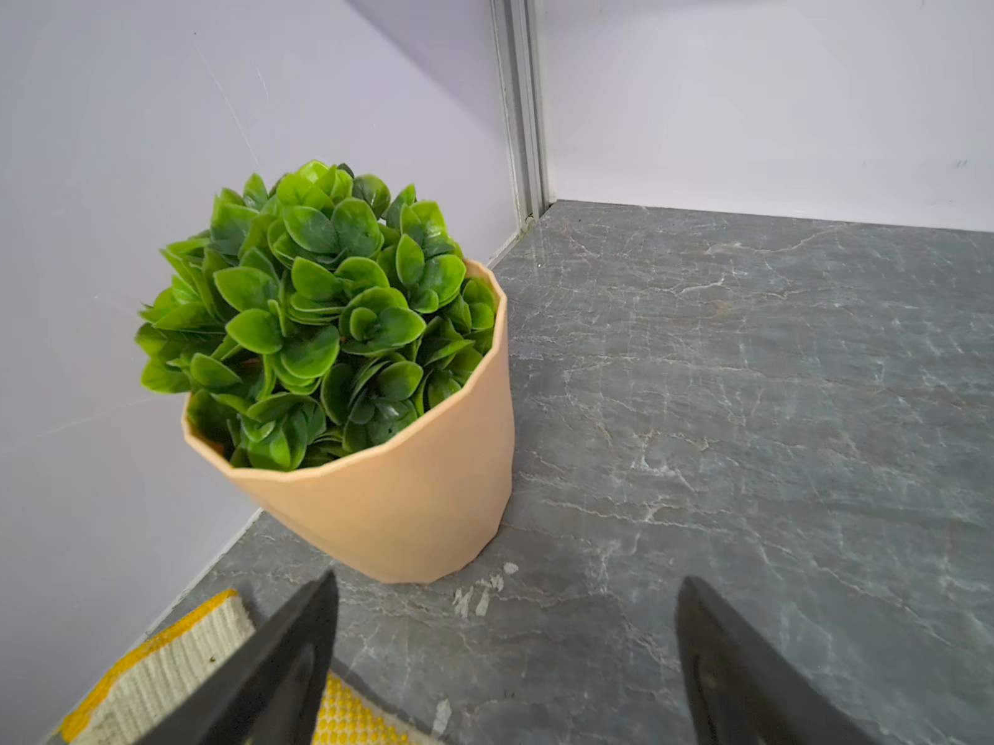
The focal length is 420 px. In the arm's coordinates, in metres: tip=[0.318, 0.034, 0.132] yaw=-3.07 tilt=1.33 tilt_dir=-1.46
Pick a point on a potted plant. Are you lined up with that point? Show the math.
Potted plant: at (325, 327)
Where the gripper would land if lowered straight down: (536, 738)
Offset right in the image ~ -0.060 m
Offset up in the image ~ 0.090 m
Image right, in the arm's axes = (cos(yaw), sin(yaw)) = (cos(-3.07), sin(-3.07)) = (-0.997, -0.072)
Image up, in the arm's axes = (-sin(yaw), cos(yaw)) = (0.072, -0.997)
Move = offset right * image right + offset up * image up = -0.060 * (-0.997, -0.072) + 0.090 * (0.072, -0.997) = (0.066, -0.085) m
New position = tip + move = (0.318, 0.034) + (0.066, -0.085) = (0.384, -0.051) m
Distance to move = sqrt(0.066**2 + (-0.085)**2) = 0.108 m
Lined up (within 0.02 m)? 0.108 >= 0.02, so no
